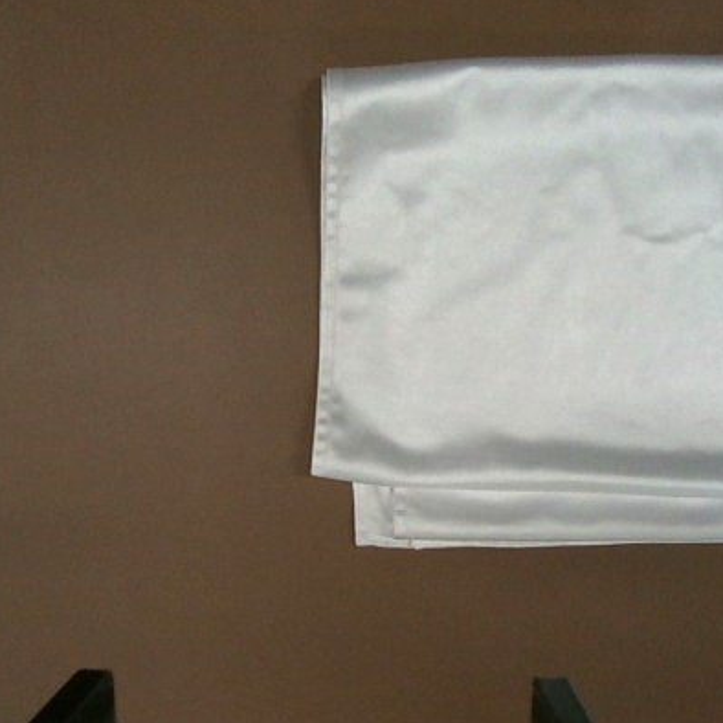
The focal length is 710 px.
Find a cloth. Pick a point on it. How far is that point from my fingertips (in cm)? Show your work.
Where the fingertips would meet: pixel (324, 709), depth: about 16.4 cm
Cloth: pixel (639, 289), depth: about 53.5 cm
Forward = object depth - fingertip depth = 53.5 - 16.4 = 37.1 cm
Right of the fingertips: about 21.4 cm
Down from the fingertips: about -17.7 cm
Straight-line distance = sqrt(forward^2 + right^2 + down^2) = sqrt(37.1^2 + 21.4^2 + (-17.7)^2) = 46.3 cm
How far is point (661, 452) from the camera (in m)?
0.540
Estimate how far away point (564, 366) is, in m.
0.541
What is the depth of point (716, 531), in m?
0.546
